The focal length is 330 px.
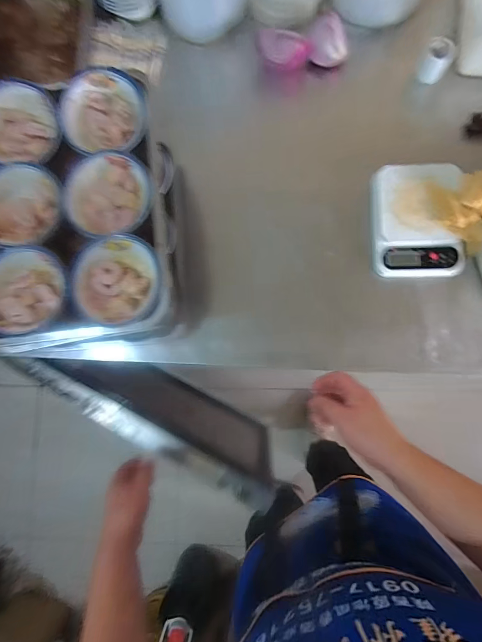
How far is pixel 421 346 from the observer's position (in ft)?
1.945

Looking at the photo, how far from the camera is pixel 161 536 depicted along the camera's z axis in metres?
1.215

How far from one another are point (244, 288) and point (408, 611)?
1.593ft

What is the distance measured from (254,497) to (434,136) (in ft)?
2.518

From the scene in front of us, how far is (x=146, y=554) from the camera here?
1.171 meters

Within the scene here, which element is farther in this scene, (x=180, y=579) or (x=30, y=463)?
(x=30, y=463)

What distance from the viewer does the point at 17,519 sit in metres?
1.281

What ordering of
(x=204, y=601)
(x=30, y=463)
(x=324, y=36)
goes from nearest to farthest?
(x=324, y=36)
(x=204, y=601)
(x=30, y=463)

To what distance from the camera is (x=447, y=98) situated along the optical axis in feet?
2.039

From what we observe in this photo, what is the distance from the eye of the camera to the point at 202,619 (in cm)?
100.7

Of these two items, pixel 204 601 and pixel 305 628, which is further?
pixel 204 601

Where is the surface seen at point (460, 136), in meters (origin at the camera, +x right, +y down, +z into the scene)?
(0.402, -0.338, 0.600)

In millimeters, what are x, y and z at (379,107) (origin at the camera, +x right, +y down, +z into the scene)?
(277, -427, 657)

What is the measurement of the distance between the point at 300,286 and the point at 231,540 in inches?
44.42

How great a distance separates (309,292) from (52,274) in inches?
16.82

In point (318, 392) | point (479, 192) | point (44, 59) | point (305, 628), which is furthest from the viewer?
point (44, 59)

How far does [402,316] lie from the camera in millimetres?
588

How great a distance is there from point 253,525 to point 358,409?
22.95 inches

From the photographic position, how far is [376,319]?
1.953ft

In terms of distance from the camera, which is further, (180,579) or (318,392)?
(180,579)

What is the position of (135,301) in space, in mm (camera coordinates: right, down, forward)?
(-146, -27, 454)

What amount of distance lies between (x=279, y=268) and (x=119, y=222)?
294 millimetres

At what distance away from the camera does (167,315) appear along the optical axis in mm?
576
